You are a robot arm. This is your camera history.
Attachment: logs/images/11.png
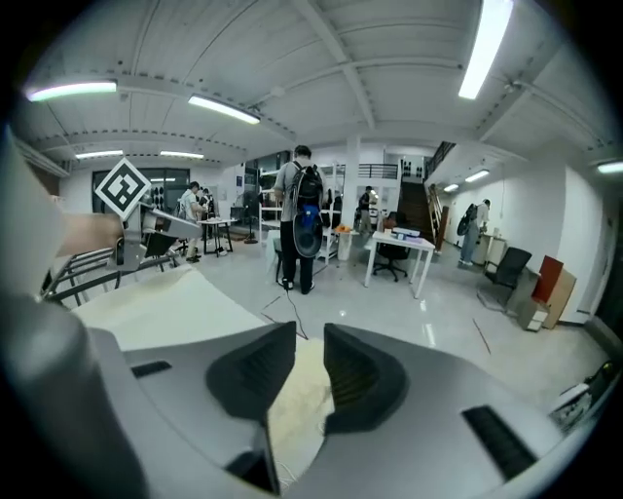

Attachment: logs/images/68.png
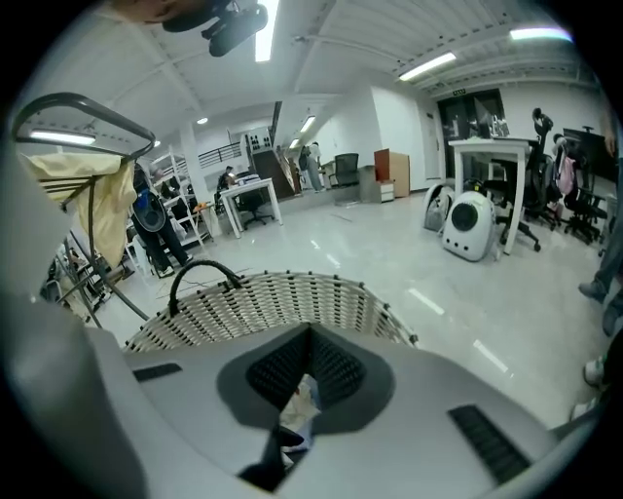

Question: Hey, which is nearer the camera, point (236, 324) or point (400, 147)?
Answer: point (236, 324)

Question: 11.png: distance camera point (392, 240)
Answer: about 5.7 feet

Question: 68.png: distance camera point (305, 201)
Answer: about 11.1 feet

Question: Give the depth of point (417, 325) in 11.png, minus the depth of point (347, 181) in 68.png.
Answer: -4.6 feet

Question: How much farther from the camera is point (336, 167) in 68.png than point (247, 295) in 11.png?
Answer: 2.7 feet

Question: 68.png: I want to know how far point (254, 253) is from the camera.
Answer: about 4.9 feet

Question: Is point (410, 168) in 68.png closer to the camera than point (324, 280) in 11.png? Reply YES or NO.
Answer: NO

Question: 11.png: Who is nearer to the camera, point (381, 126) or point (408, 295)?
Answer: point (408, 295)

